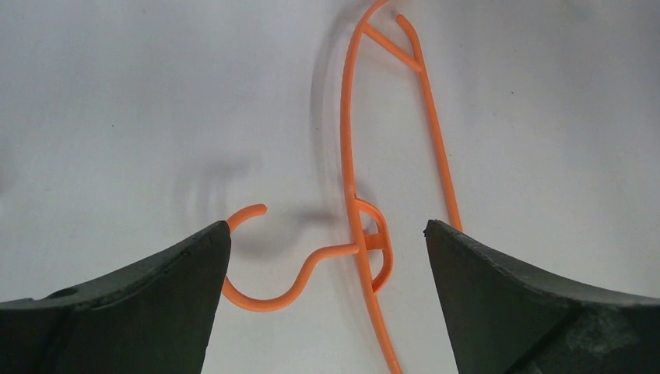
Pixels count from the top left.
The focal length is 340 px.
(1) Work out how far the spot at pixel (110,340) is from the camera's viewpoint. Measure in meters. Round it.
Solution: 0.07 m
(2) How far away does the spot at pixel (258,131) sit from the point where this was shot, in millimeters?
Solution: 225 mm
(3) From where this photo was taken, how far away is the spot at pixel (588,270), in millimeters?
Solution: 294 mm
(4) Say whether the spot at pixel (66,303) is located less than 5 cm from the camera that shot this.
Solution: no
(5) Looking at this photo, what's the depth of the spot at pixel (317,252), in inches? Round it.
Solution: 8 in
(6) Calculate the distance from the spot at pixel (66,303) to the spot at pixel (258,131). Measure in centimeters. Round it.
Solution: 17 cm
